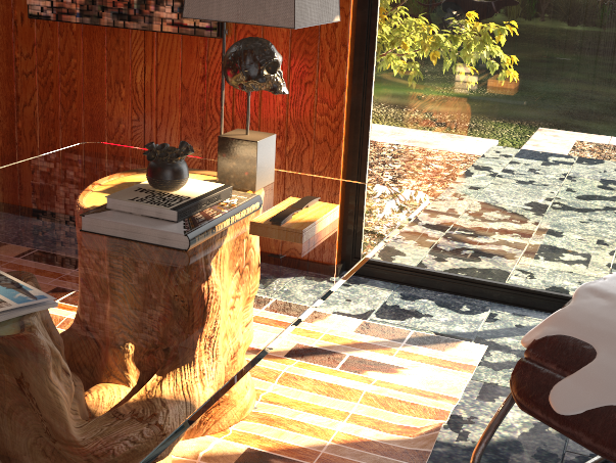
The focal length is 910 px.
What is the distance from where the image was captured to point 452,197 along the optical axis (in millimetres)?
3444

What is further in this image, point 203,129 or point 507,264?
point 203,129

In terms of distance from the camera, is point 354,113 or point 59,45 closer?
point 354,113

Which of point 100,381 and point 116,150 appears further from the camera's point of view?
point 116,150

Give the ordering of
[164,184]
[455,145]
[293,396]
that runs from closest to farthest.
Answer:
[164,184]
[293,396]
[455,145]

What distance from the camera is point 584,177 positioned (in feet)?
10.6

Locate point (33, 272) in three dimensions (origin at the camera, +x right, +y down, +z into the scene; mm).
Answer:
(-547, 80, 1835)

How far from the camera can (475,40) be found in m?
3.24

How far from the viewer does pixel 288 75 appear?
3.48 meters

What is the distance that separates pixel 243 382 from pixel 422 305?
1073 mm

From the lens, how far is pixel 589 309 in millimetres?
2102

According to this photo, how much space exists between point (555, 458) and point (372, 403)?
54 centimetres

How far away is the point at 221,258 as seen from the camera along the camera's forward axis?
1.96 metres

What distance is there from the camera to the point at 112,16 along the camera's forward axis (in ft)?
11.9

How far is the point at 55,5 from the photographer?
374 cm

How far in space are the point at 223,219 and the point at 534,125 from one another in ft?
5.13

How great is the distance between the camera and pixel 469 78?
10.8 ft

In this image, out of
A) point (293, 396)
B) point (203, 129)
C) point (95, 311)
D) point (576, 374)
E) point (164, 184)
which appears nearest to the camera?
point (95, 311)

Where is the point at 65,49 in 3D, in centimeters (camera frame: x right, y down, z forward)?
(-103, -77, 384)

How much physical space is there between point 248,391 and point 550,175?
142 cm

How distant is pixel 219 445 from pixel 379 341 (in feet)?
2.73

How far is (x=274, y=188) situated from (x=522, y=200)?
1.22 m

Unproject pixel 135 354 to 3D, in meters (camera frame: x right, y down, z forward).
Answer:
(-0.28, 0.20, 1.51)
